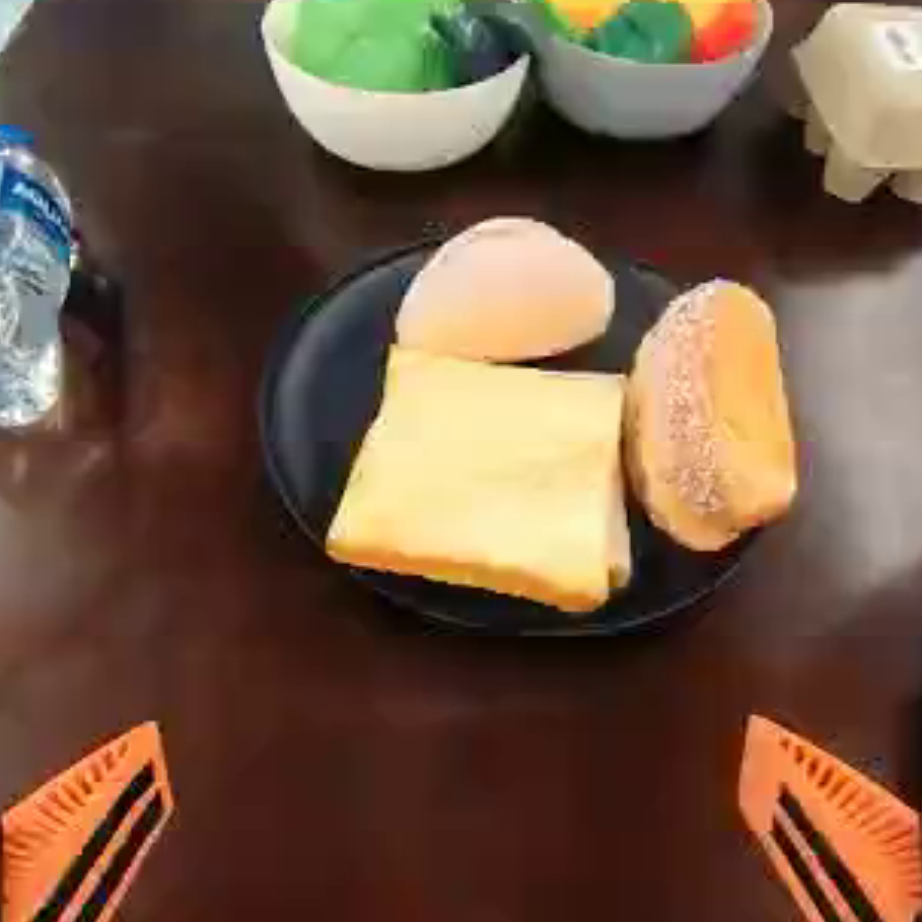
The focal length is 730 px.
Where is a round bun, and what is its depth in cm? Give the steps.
Position in the image: (506, 293)
Endpoints: (416, 281), (613, 300)
Size in the image = sqrt((613 - 416)**2 + (300 - 281)**2) = 198 px
Actual size ~ 10.1 cm
Distance = focal length * actual size / size in the image = 730 * 10.1 / 198 = 37.2 cm
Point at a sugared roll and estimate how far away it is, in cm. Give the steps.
Position in the image: (713, 412)
Endpoints: (625, 431), (787, 402)
Size in the image = sqrt((787 - 625)**2 + (431 - 402)**2) = 165 px
Actual size ~ 7.1 cm
Distance = focal length * actual size / size in the image = 730 * 7.1 / 165 = 31.4 cm
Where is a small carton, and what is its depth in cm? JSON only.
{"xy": [896, 89], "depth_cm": 42.8}
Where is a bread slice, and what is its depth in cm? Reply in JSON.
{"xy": [482, 461], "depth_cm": 30.1}
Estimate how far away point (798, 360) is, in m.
0.398
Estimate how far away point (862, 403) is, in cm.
38.4
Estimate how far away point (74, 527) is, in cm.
32.0
